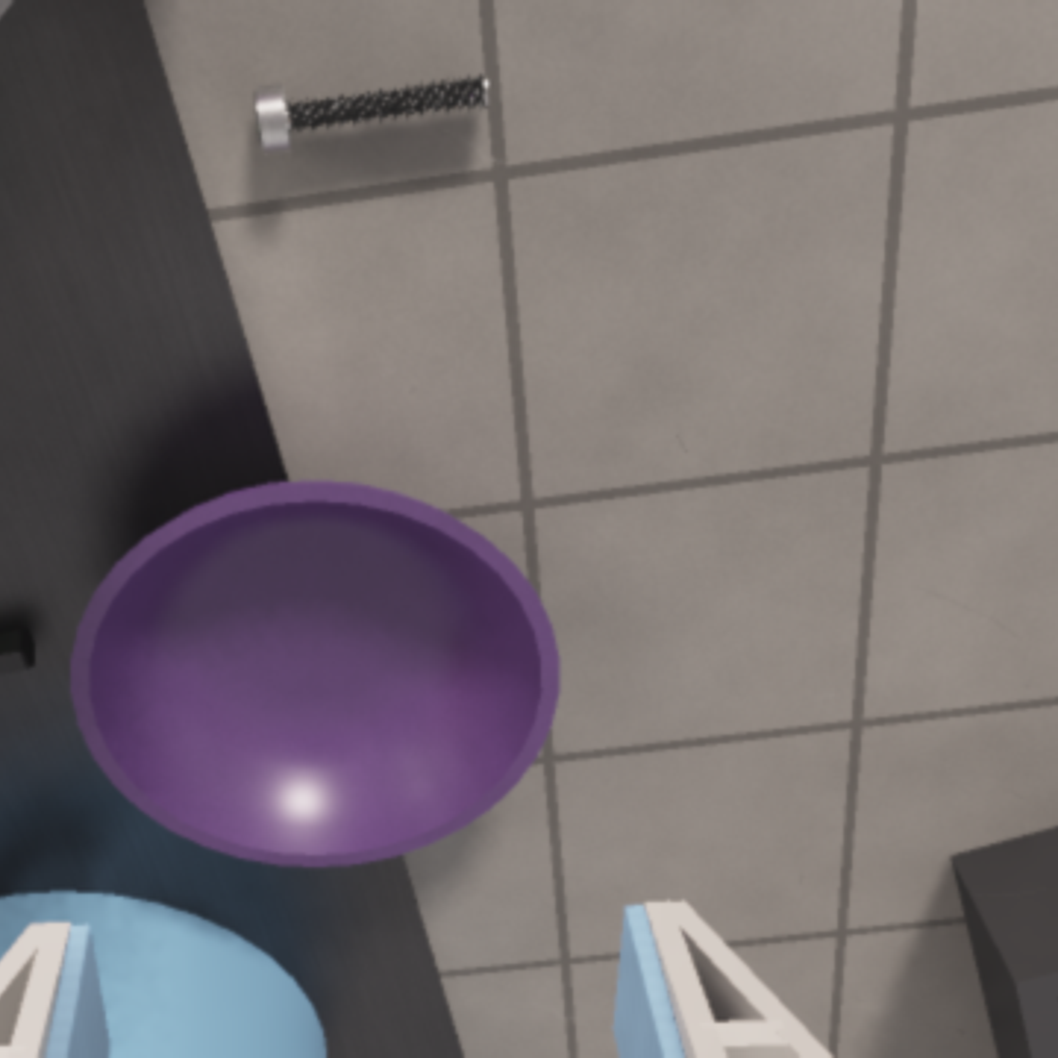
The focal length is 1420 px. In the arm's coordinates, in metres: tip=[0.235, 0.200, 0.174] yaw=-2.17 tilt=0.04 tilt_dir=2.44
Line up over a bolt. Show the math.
Bolt: at (354, 107)
Going straight down, the gripper lands at: (338, 351)
Offset right in the picture ≈ 0.004 m
Offset up in the picture ≈ 0.040 m
Picture right, in the arm's axes = (cos(yaw), sin(yaw)) = (cos(-2.17), sin(-2.17)) = (-0.564, -0.826)
Picture up, in the arm's axes = (-sin(yaw), cos(yaw)) = (0.826, -0.564)
Move = offset right · picture right + offset up · picture up = 0.004 · (-0.564, -0.826) + 0.040 · (0.826, -0.564) = (0.031, -0.026) m
Target = tip + move = (0.235, 0.200) + (0.031, -0.026) = (0.266, 0.174) m
Length of the move = √(0.031² + (-0.026)²) = 0.040 m
Lined up before the move (within 0.02 m)? 0.040 ≥ 0.02, so no
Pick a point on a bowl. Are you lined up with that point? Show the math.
Bowl: at (315, 674)
Going straight down, the gripper lands at: (338, 351)
Offset right in the picture ≈ -0.006 m
Offset up in the picture ≈ -0.061 m
Picture right, in the arm's axes = (cos(yaw), sin(yaw)) = (cos(-2.17), sin(-2.17)) = (-0.564, -0.826)
Picture up, in the arm's axes = (-sin(yaw), cos(yaw)) = (0.826, -0.564)
Move = offset right · picture right + offset up · picture up = -0.006 · (-0.564, -0.826) + (-0.061) · (0.826, -0.564) = (-0.047, 0.039) m
Target = tip + move = (0.235, 0.200) + (-0.047, 0.039) = (0.188, 0.239) m
Length of the move = √((-0.047)² + 0.039²) = 0.061 m
Lined up (within 0.02 m)? 0.061 ≥ 0.02, so no
